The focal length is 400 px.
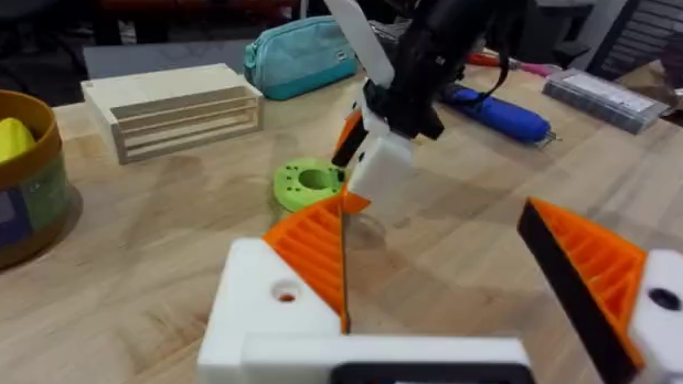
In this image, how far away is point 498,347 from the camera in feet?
0.347

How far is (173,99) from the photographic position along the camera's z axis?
0.475 meters

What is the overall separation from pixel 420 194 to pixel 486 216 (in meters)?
0.079

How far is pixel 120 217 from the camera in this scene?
0.381 meters

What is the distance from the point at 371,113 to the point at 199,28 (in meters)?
1.383

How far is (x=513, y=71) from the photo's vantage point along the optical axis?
3.013 feet

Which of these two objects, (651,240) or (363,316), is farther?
(651,240)

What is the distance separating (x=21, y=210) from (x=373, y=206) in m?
0.316

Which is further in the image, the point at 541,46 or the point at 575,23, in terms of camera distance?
the point at 575,23

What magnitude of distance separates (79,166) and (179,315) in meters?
0.234

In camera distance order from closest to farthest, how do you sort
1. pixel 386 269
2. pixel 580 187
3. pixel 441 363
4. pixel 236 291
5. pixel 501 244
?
pixel 441 363
pixel 236 291
pixel 386 269
pixel 501 244
pixel 580 187

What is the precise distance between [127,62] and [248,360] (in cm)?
147.4

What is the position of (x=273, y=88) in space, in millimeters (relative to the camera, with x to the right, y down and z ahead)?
(-104, -157, 612)

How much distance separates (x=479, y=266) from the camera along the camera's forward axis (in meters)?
0.404

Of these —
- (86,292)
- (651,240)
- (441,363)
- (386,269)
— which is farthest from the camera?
(651,240)

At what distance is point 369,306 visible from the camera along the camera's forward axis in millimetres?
345

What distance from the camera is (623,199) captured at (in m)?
0.551

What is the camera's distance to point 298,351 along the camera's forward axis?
11.4 cm

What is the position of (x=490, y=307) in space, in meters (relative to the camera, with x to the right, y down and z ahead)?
(0.135, 0.105, 0.365)

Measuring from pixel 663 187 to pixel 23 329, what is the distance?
2.542 feet

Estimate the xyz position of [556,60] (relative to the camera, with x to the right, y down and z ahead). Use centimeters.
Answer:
(80.4, -49.2, 151.4)

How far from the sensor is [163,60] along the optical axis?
4.523 feet
